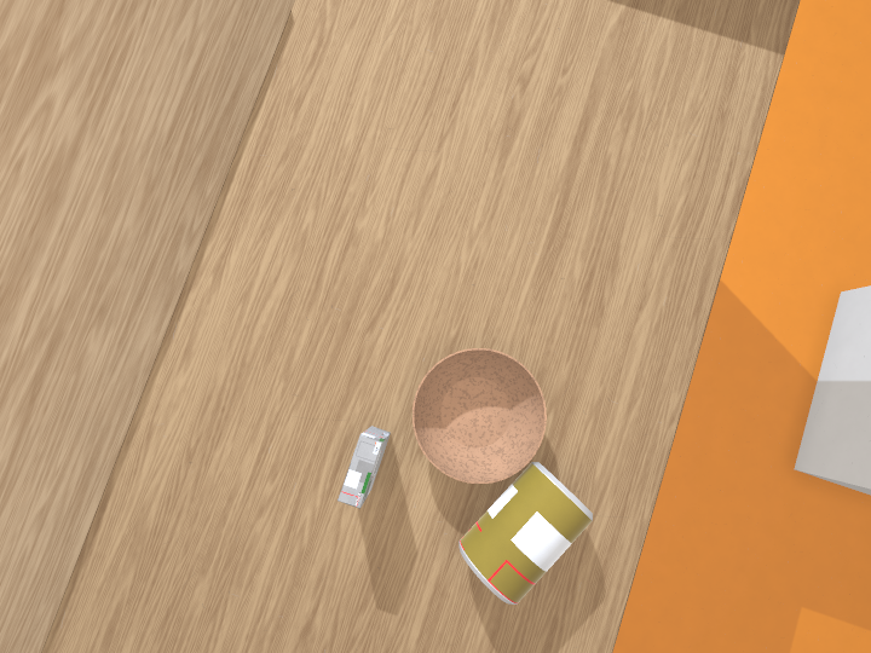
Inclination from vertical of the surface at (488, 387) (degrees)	89
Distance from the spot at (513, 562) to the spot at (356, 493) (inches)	5.9
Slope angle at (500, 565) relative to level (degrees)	11
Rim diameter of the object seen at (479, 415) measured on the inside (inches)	4.9
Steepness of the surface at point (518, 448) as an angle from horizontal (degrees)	55
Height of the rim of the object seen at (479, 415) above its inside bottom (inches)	1.6
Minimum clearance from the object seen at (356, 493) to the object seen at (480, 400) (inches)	1.0
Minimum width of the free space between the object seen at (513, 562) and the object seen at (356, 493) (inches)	3.8
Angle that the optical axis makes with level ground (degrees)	84
